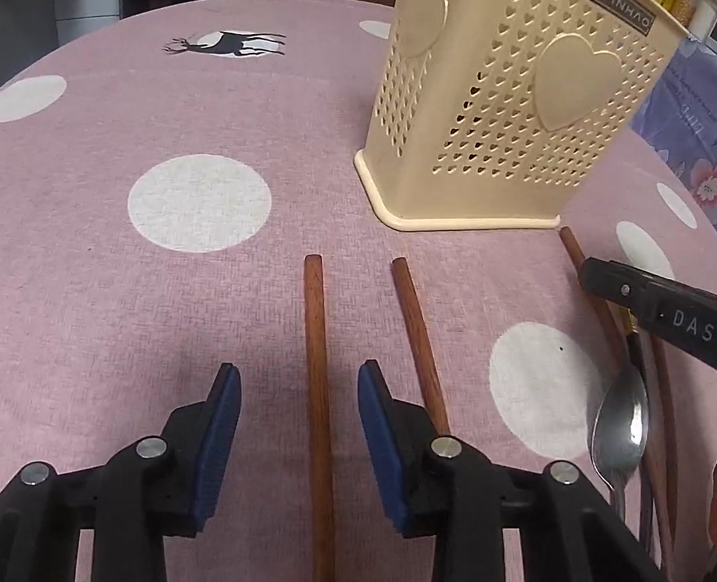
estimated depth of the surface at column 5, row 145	16.6 centimetres
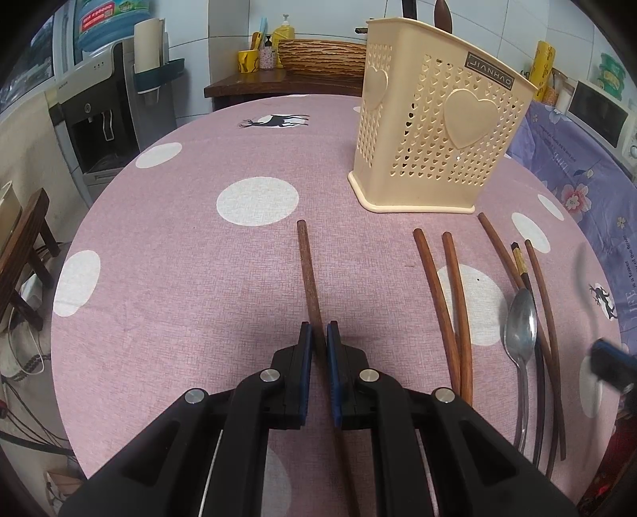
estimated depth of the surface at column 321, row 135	29.2 centimetres
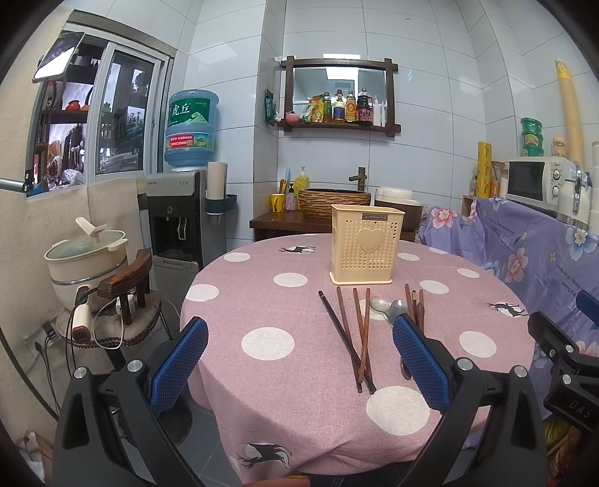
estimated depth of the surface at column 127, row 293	41.9 centimetres
